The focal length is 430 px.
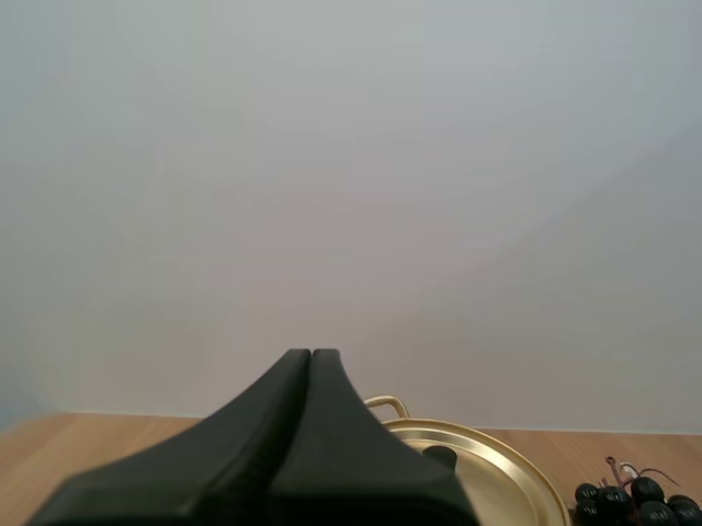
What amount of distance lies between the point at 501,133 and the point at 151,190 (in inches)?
14.76

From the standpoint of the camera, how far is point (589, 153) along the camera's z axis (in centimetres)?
44.8

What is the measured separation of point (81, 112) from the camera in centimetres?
43.9

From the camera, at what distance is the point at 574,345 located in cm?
49.4

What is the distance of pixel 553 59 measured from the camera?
0.425m

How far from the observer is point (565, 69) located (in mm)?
427

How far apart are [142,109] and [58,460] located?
363 millimetres

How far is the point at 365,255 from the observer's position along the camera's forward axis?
47.5cm

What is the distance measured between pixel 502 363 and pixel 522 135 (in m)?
0.257

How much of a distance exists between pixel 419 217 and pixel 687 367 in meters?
0.367

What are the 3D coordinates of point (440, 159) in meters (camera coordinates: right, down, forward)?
(0.088, -0.103, 0.450)

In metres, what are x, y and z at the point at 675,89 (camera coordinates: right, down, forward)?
(0.325, -0.171, 0.432)

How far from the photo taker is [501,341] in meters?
0.494

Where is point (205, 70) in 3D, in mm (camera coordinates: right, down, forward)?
(-152, -188, 428)

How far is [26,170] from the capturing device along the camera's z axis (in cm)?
45.4

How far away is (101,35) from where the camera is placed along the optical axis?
1.381 ft

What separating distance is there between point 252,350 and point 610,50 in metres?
0.493
